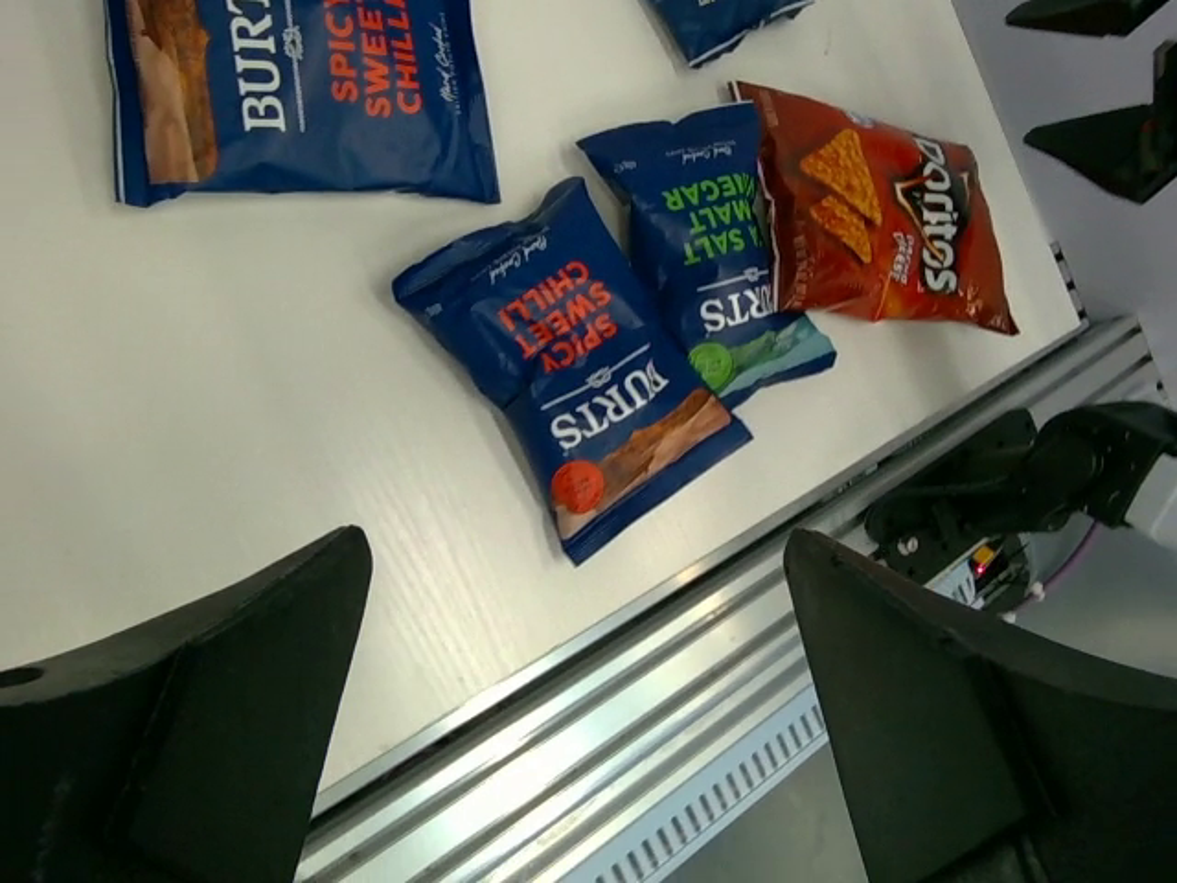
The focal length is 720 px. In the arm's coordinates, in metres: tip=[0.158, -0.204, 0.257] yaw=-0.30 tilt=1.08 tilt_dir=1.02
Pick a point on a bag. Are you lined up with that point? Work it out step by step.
Bag: at (263, 96)
Where the gripper would land if lowered straight down: (385, 549)
Gap right in the image ≈ -0.075 m
Gap up in the image ≈ 0.211 m
Image right, in the arm's axes = (cos(yaw), sin(yaw)) = (cos(-0.30), sin(-0.30)) = (0.955, -0.296)
Image up, in the arm's axes = (-sin(yaw), cos(yaw)) = (0.296, 0.955)
Move = gap right × image right + gap up × image up = -0.075 × (0.955, -0.296) + 0.211 × (0.296, 0.955) = (-0.009, 0.224) m
Goal = tip + move = (0.158, -0.204) + (-0.009, 0.224) = (0.149, 0.020) m
Length of the move = √((-0.009)² + 0.224²) = 0.224 m
Lined up (within 0.02 m)? 0.224 ≥ 0.02, so no
